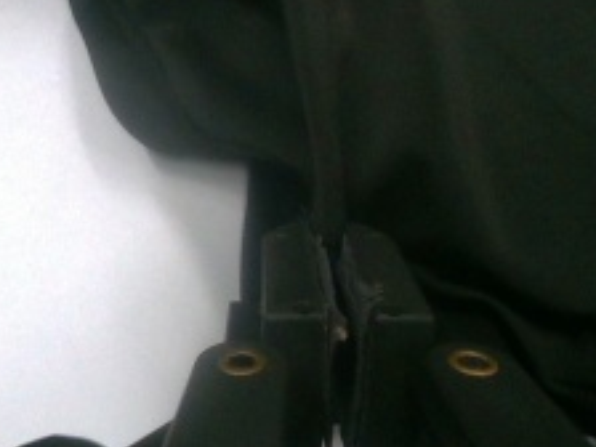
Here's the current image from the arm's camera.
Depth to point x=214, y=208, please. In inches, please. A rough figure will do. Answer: approx. 6 inches
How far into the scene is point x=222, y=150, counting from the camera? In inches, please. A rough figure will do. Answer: approx. 5 inches
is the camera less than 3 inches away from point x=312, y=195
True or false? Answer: false
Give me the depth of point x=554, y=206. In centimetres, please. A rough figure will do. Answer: approx. 12 centimetres
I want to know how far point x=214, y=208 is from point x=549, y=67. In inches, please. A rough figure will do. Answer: approx. 4 inches
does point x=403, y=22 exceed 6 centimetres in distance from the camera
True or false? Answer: true
